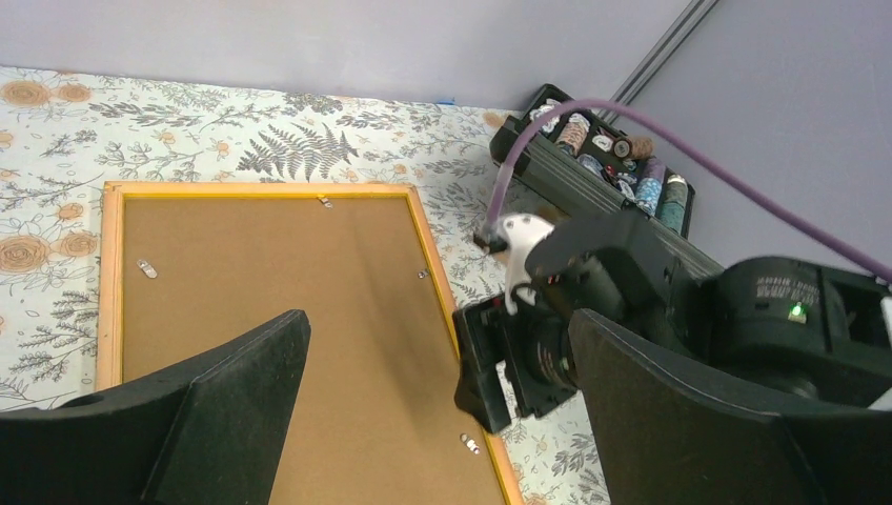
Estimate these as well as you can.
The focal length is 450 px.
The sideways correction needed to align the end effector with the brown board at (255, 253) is 20.2 cm to the left.
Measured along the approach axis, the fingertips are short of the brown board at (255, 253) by 22.8 cm.
